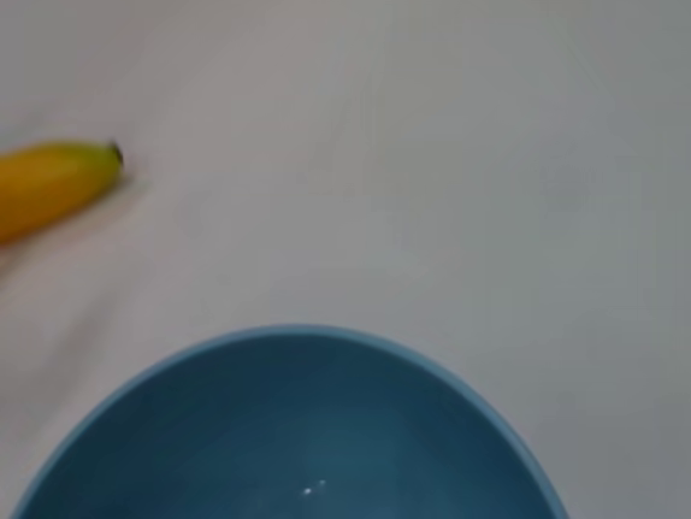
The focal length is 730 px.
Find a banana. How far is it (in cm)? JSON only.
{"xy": [52, 178], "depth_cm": 35.7}
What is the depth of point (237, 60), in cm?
45.4
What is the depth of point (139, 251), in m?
0.371
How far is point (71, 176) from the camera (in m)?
0.360
